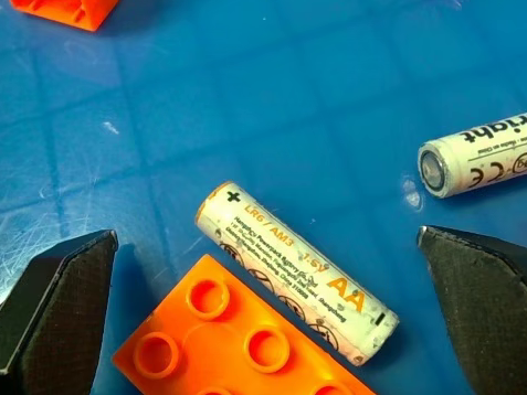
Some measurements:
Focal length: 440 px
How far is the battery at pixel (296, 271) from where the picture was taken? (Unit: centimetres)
about 9.6 centimetres
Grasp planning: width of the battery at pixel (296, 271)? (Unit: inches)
about 0.5 inches
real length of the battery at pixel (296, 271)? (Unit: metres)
about 0.049 metres
